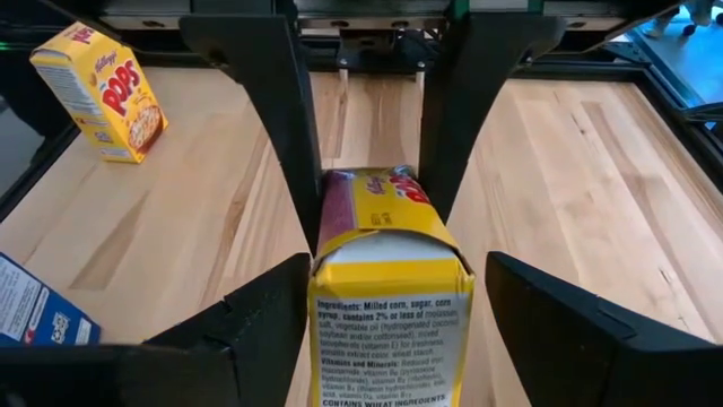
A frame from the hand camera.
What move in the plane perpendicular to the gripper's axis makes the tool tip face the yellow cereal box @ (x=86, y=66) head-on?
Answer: left: 0.264 meters, up: 0.057 meters
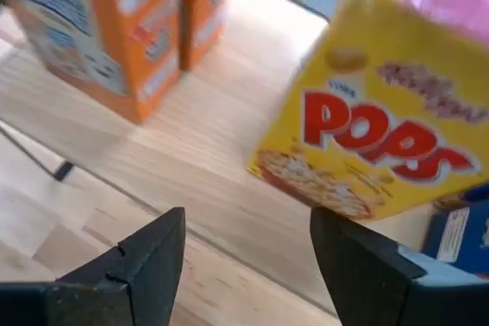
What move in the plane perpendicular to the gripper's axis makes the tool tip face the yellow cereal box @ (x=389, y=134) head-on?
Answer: right: 0.044 meters, up: 0.031 meters
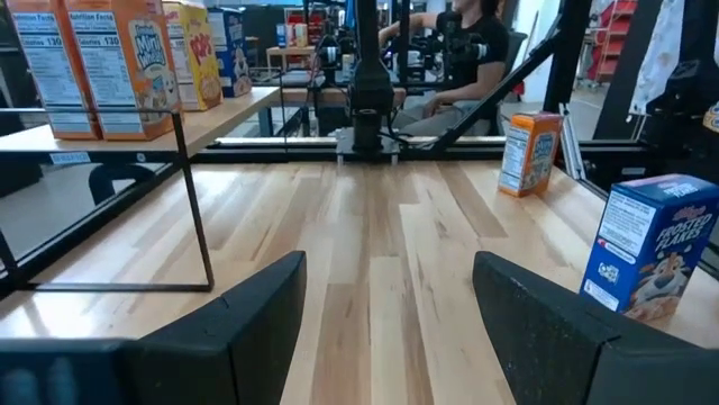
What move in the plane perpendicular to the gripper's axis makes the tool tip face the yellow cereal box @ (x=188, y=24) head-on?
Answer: left: 0.213 meters, up: 0.110 meters
